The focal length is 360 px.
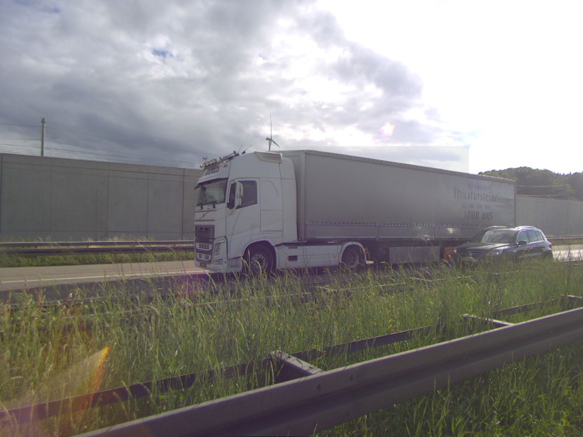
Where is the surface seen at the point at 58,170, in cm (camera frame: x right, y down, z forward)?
(-1351, -269, 2019)

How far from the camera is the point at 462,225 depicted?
1680 cm

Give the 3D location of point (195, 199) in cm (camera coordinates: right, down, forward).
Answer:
(-669, -127, 2477)

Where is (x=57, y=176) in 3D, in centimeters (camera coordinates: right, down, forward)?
(-1357, -232, 2019)

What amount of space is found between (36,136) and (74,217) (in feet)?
72.7

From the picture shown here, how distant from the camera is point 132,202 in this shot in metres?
22.5

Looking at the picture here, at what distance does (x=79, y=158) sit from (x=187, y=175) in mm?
6583

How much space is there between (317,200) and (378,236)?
3122 millimetres

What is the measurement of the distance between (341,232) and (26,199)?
17.9m

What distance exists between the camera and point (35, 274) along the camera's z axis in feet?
34.7

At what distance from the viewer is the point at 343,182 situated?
12752 mm

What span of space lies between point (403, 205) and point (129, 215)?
1670cm

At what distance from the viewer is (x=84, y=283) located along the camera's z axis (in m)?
8.94

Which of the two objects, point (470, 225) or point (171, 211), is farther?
point (171, 211)

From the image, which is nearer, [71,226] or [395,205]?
[395,205]

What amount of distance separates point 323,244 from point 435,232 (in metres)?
6.06

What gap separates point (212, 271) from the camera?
11868 millimetres

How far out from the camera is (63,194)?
20.4 m

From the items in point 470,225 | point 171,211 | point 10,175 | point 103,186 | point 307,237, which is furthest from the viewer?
point 171,211

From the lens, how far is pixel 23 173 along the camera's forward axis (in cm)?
1926

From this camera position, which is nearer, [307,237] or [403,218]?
[307,237]

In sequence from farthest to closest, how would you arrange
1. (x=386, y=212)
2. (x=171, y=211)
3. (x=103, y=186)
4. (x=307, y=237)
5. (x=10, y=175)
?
(x=171, y=211)
(x=103, y=186)
(x=10, y=175)
(x=386, y=212)
(x=307, y=237)

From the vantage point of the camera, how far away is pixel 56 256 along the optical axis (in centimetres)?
1493
